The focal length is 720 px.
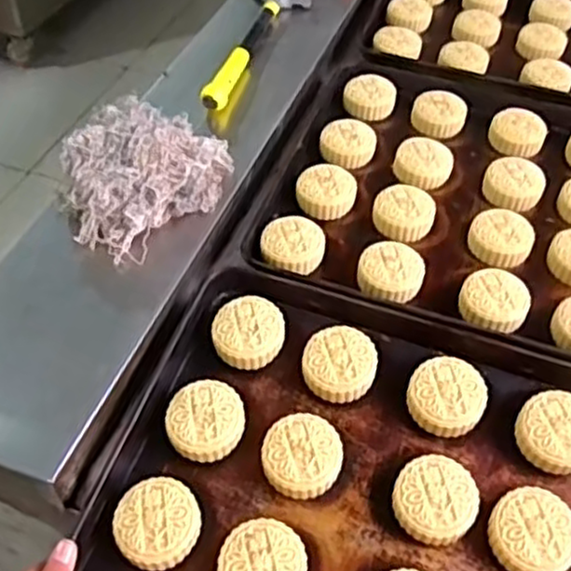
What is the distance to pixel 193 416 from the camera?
62.9 centimetres

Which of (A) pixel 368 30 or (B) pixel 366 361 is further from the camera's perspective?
(A) pixel 368 30

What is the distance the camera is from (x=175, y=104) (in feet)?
2.879

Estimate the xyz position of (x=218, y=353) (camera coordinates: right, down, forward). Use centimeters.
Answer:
(-6.2, 6.3, 67.3)

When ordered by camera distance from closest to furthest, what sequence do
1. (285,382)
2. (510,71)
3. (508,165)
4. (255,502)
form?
(255,502)
(285,382)
(508,165)
(510,71)

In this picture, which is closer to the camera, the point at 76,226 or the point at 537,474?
the point at 537,474

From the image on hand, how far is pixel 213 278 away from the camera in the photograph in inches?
27.90

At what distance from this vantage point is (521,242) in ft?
2.526

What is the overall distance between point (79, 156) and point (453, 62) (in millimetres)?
532

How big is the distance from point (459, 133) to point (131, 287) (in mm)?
471

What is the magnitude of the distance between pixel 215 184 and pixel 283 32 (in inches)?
14.27

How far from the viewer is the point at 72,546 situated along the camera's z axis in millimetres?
564

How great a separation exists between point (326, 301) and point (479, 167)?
0.314 metres

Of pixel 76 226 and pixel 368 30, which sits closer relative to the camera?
pixel 76 226

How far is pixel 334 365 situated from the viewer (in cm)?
65.1

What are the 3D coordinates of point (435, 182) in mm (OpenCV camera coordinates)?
(178, -123, 849)

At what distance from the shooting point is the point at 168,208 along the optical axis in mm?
753

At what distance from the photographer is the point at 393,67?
0.988 m

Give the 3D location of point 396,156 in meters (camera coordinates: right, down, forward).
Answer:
(0.134, -0.156, 0.864)

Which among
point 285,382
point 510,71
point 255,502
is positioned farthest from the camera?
point 510,71

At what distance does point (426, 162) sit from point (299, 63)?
0.819 ft

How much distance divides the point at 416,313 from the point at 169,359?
24.1 centimetres

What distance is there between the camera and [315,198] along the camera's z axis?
0.810m
